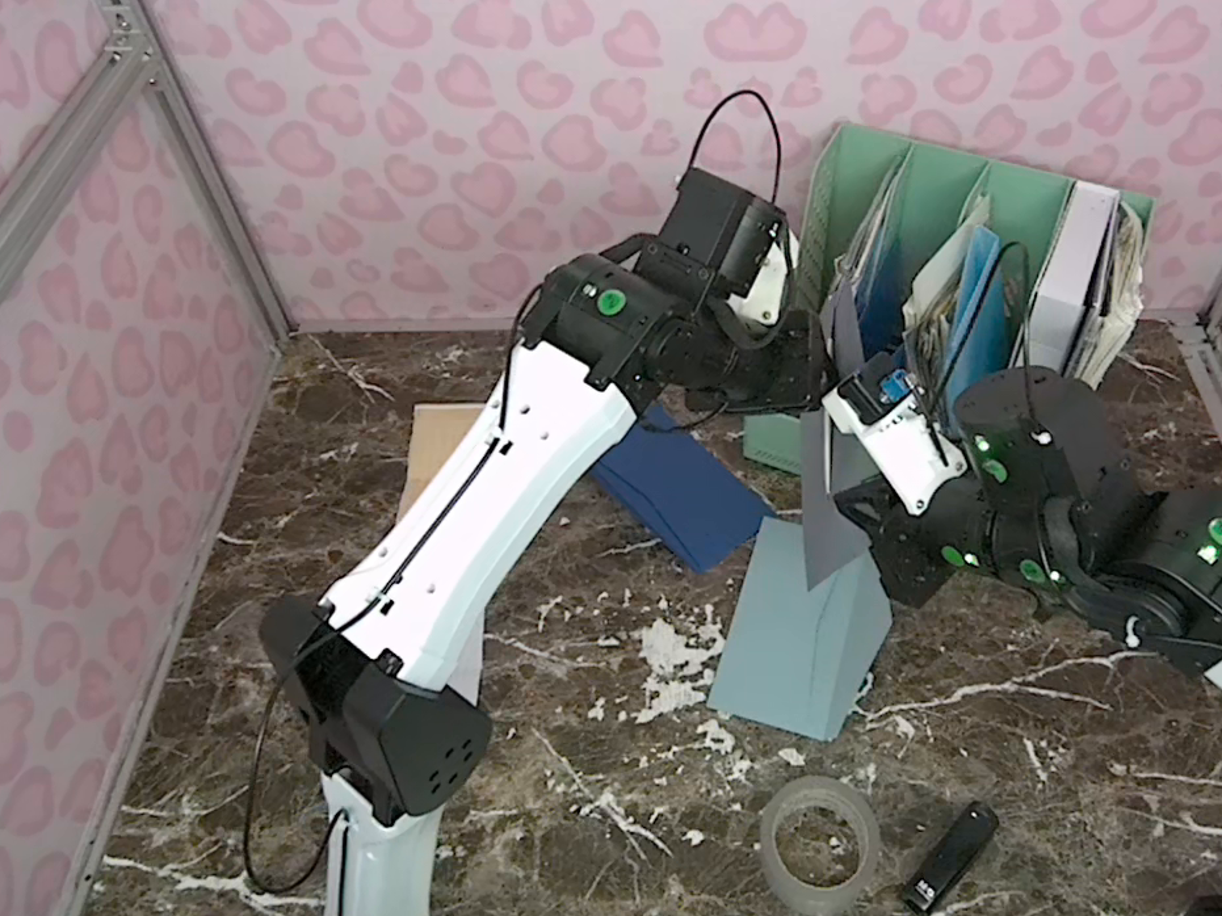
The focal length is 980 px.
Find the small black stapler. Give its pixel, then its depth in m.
(954, 852), 0.809 m
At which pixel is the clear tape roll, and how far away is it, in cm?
(821, 837), 84.5 cm
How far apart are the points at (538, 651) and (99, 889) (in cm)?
40.7
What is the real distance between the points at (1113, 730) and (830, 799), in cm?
27.9
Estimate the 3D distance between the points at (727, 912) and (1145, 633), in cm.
49.5
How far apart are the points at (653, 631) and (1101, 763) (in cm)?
42.8
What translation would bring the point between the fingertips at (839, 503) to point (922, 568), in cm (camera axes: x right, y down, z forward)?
3.8, 3.1, -9.1
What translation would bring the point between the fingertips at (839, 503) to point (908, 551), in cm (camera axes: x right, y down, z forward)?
2.8, 2.0, -9.8
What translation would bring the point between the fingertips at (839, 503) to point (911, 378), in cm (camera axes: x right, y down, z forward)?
2.2, -8.5, -13.2
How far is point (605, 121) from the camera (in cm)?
106.5
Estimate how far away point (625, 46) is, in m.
1.00
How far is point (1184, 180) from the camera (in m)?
1.12
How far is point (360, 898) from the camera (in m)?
0.58
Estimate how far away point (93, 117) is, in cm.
85.8
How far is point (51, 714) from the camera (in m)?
0.87
